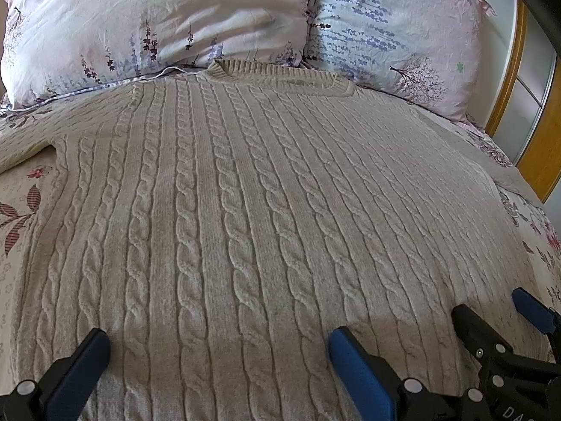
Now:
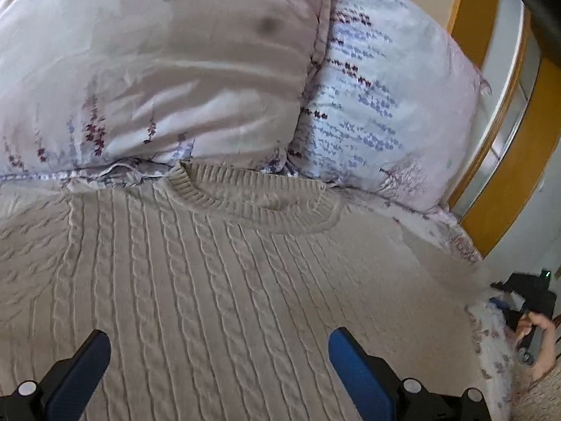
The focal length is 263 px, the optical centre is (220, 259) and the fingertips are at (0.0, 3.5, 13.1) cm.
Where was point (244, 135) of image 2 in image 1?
[259, 37]
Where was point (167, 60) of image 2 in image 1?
out of view
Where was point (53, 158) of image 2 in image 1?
[119, 66]
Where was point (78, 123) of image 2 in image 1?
[137, 39]
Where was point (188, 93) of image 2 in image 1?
[212, 13]
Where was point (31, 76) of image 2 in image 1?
[99, 15]
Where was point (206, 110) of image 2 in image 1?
[228, 23]
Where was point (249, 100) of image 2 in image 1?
[259, 15]
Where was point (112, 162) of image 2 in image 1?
[164, 67]
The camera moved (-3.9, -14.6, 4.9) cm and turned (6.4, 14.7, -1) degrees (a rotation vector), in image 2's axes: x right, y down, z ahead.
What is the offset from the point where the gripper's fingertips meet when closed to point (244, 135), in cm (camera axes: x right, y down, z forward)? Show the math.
In image 1: (259, 37)
Lens distortion: too large to triangulate
Estimated depth ≈ 25.9 cm
Right of the camera ≈ 2.6 cm
Down from the camera ≈ -13.2 cm
Offset = (right, down, depth) - fingertips = (2.6, -13.2, 25.9) - (0.0, 3.5, 13.1) = (2.6, -16.7, 12.8) cm
Is that point where the fingertips would close? no
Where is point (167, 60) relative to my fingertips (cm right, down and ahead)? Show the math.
In image 1: out of view, so can't triangulate
Estimated depth ≈ 18.3 cm
Right of the camera ≈ -4.7 cm
Down from the camera ≈ -17.9 cm
Offset = (right, down, depth) - fingertips = (-4.7, -17.9, 18.3) - (0.0, 3.5, 13.1) = (-4.7, -21.4, 5.2) cm
Is that point where the fingertips would close? no
